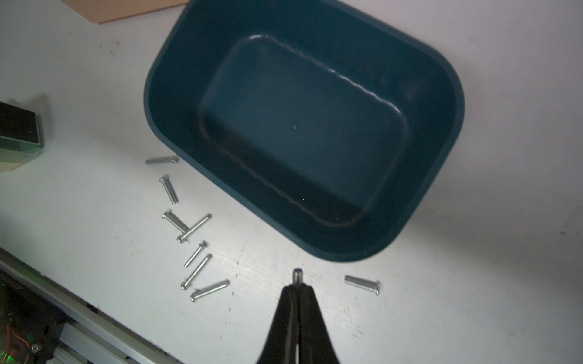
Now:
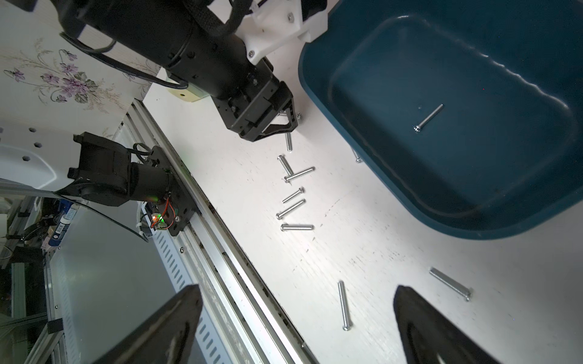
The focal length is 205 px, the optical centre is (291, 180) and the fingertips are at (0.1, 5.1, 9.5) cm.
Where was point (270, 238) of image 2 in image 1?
[183, 313]
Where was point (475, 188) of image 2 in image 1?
[357, 192]
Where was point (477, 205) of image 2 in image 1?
[362, 206]
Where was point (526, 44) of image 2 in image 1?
[356, 59]
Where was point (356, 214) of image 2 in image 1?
[268, 251]
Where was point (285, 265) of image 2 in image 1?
[209, 336]
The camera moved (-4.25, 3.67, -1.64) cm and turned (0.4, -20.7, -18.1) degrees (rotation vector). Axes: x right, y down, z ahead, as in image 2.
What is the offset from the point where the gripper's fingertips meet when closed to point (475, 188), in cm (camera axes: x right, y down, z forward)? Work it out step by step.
In image 1: (357, 192)
Lens distortion: small
Corrected for the turn = (357, 192) rotated by (-0.4, 20.7, 18.1) degrees = (443, 234)
Disparity in y = 234 - 188 = 46 px
Pixels from centre = 234 - 180 = 54 px
Depth = (focal length * move down - pixels from centre * move ahead) / disparity = (205 * 3.67 - 54 * (-1.64)) / 46 = (752.35 - (-88.56)) / 46 = 840.91 / 46 = 18.3 cm
Right of the camera = (x - centre x) * depth / focal length = (475 - 291) * 18.3 / 205 = 16.4 cm
Down from the camera = (y - centre y) * depth / focal length = (188 - 180) * 18.3 / 205 = 0.7 cm
Offset = (right, down, depth) - fingertips = (16.4, 0.7, 18.3) - (0.1, 5.1, 9.5) = (16.3, -4.4, 8.8) cm
Between the fingers? no
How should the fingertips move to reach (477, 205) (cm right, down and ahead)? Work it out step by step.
In image 1: (362, 206)
Lens distortion: small
Corrected for the turn = (362, 206) rotated by (-0.4, 20.7, 18.1) degrees = (444, 252)
Disparity in y = 252 - 205 = 47 px
Pixels from centre = 252 - 180 = 72 px
Depth = (focal length * move down - pixels from centre * move ahead) / disparity = (205 * 3.67 - 72 * (-1.64)) / 47 = (752.35 - (-118.08)) / 47 = 870.43 / 47 = 18.5 cm
Right of the camera ≈ 16.8 cm
Down from the camera ≈ 2.1 cm
Offset = (right, down, depth) - fingertips = (16.8, 2.1, 18.5) - (0.1, 5.1, 9.5) = (16.7, -3.0, 9.0) cm
Between the fingers? no
